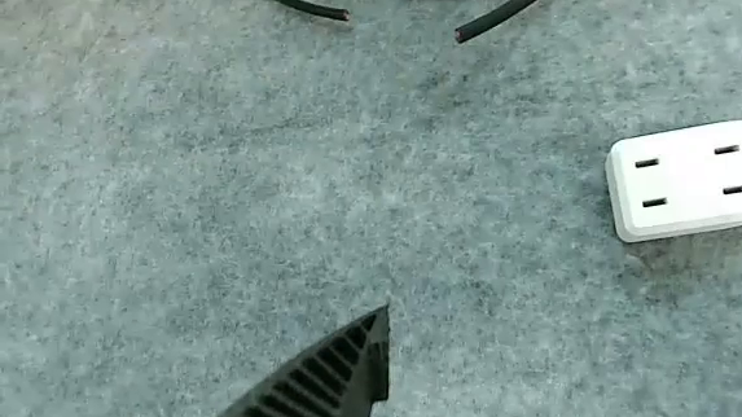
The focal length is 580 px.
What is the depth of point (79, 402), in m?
0.235
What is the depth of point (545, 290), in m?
0.191
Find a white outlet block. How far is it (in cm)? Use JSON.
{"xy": [707, 176], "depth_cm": 16.6}
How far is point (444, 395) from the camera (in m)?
0.193
